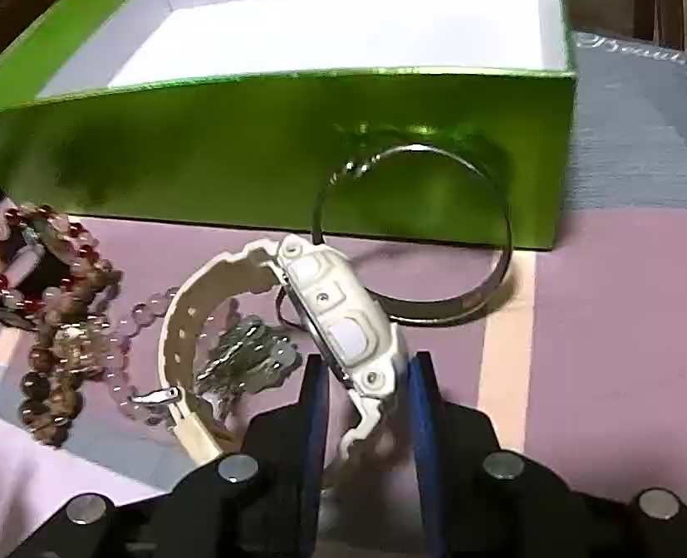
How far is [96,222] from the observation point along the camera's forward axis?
0.736ft

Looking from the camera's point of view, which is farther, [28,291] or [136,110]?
[28,291]

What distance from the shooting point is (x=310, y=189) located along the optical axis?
0.555 feet

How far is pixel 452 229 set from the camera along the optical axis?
169mm

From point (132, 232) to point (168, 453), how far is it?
0.342 feet

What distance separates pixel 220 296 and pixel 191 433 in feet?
0.13

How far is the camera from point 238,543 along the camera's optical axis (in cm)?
6.8

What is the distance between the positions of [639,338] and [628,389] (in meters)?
0.02

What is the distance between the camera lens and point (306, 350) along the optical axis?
0.17 metres

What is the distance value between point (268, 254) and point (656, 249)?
0.13 meters

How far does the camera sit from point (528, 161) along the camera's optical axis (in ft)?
0.44

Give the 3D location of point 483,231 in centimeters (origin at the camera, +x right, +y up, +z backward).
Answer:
(4.6, 1.6, -16.5)

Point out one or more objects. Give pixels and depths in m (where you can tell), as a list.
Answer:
- polished metal bangle (463, 297)
- white plastic watch (335, 319): 0.115 m

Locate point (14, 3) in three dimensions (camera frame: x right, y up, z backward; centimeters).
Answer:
(-22.0, 17.4, -24.8)

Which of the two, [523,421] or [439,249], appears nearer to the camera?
[523,421]

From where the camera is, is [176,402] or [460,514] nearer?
[460,514]

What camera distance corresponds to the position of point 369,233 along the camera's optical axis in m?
0.18

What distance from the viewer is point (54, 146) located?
184 millimetres
